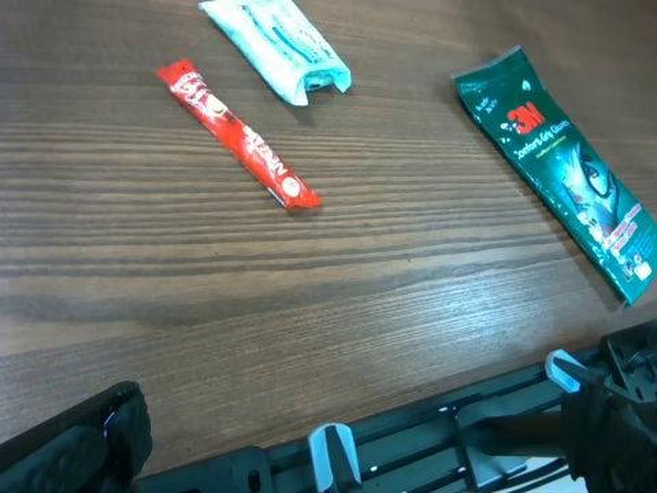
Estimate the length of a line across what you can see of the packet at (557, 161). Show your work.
Physical size ≈ 28.9 cm
Edge pixels: (484, 66), (650, 281)
Size in the image = √((650 - 484)² + (281 - 66)²) = 272 px
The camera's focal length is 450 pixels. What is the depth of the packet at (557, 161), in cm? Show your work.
Distance = focal length · physical size / size in the image = 450 · 28.9 / 272 = 47.8 cm
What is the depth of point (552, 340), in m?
0.39
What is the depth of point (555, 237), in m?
0.45
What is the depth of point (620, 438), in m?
0.08
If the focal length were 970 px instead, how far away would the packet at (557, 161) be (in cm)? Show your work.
Distance = focal length · physical size / size in the image = 970 · 28.9 / 272 = 103.1 cm
